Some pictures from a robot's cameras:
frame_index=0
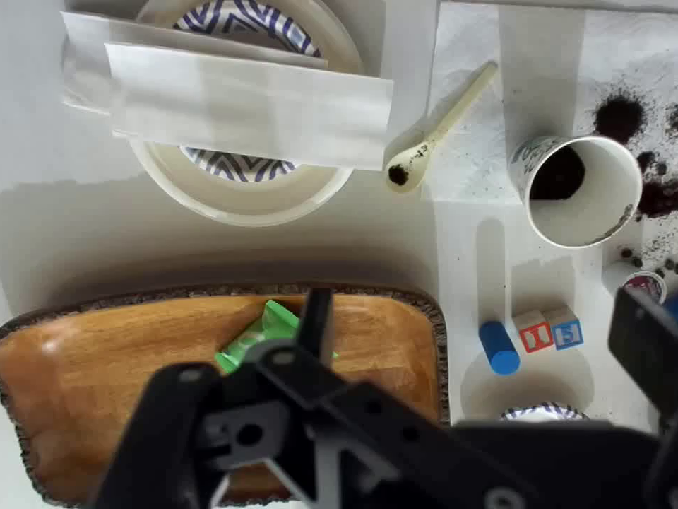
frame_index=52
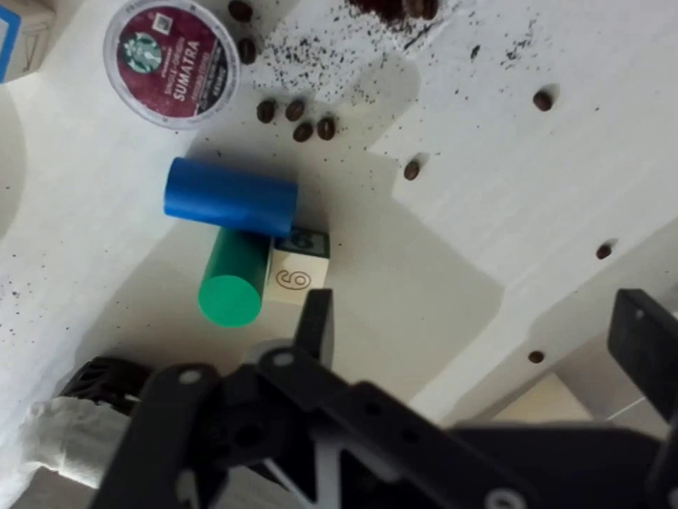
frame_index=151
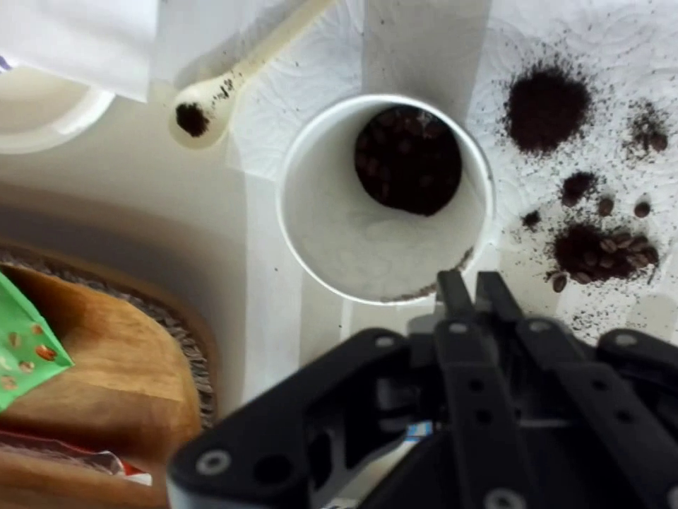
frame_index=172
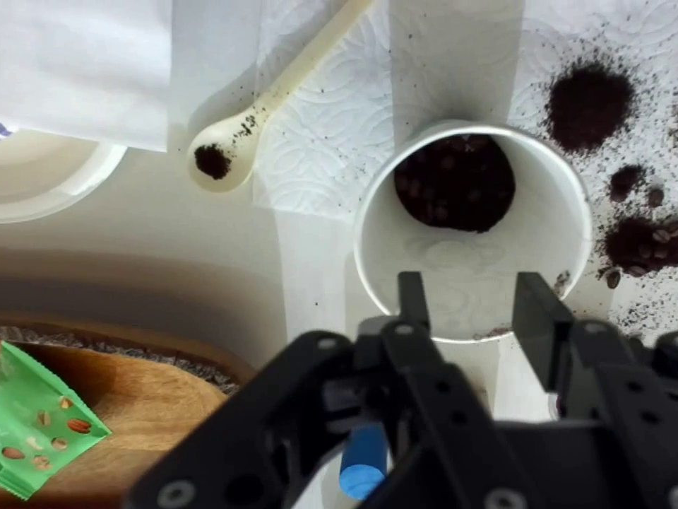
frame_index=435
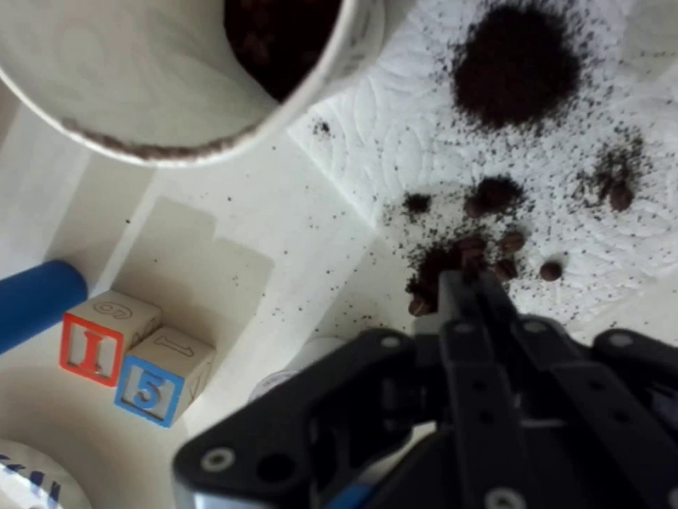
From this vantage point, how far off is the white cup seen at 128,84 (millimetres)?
I'd say 137 mm.

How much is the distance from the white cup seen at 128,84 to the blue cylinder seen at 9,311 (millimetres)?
Around 142 mm, point to point.

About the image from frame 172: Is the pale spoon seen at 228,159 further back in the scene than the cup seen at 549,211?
yep

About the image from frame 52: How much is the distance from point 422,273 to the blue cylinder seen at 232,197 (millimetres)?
The distance is about 121 mm.

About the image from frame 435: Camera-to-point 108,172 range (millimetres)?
Maybe 247 mm.

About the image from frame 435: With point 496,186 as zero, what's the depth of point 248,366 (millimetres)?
It's 54 mm farther away.

